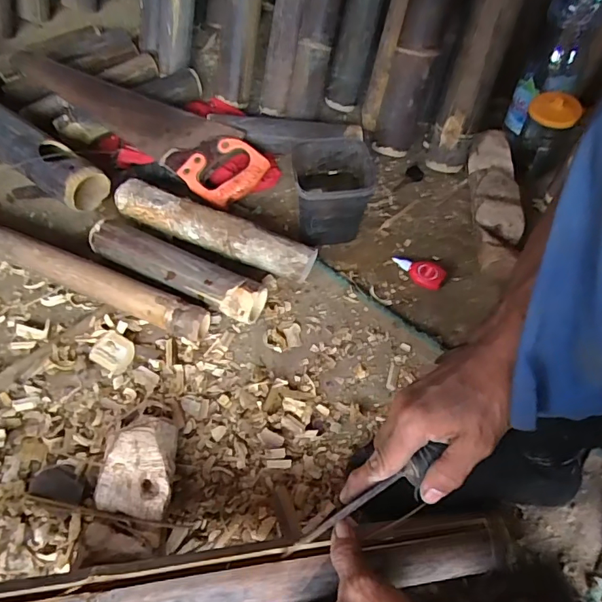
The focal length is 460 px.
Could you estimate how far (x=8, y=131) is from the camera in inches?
26.88

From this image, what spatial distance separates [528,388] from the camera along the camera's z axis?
333 mm

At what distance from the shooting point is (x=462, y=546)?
16.96 inches

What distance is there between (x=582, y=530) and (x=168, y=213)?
643mm

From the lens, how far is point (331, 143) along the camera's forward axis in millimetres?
667

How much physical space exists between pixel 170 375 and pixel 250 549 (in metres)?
0.24

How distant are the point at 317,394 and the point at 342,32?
61.9 centimetres

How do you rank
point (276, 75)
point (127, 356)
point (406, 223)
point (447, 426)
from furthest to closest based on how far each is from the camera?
point (276, 75) → point (406, 223) → point (127, 356) → point (447, 426)

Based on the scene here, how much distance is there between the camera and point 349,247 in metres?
0.72

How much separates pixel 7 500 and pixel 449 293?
607mm

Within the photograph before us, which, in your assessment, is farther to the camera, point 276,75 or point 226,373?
point 276,75

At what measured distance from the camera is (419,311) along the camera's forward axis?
2.169ft

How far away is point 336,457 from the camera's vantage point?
0.54 meters

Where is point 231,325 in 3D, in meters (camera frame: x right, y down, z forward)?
(-0.095, 0.033, 0.628)

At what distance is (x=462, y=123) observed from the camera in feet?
2.44

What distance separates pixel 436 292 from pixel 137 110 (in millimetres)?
565

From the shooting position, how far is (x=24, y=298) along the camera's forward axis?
0.64 metres

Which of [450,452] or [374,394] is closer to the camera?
[450,452]

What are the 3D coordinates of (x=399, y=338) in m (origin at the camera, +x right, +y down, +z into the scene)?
(0.134, 0.051, 0.627)

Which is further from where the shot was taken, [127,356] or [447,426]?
[127,356]

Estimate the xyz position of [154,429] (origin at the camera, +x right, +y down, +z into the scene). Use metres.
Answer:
(-0.153, 0.134, 0.483)

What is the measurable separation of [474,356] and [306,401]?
9.78 inches

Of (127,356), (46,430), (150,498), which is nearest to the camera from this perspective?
(150,498)
